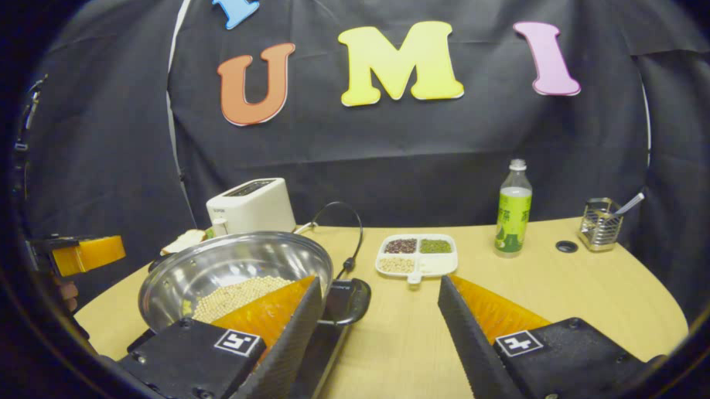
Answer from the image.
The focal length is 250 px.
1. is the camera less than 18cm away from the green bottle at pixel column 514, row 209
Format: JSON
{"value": false}
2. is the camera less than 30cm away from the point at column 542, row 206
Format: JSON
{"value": false}
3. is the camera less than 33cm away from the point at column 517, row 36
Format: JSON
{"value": false}
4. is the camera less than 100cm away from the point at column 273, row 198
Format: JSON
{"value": true}
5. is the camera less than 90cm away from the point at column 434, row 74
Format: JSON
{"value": true}
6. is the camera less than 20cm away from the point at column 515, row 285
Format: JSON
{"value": false}
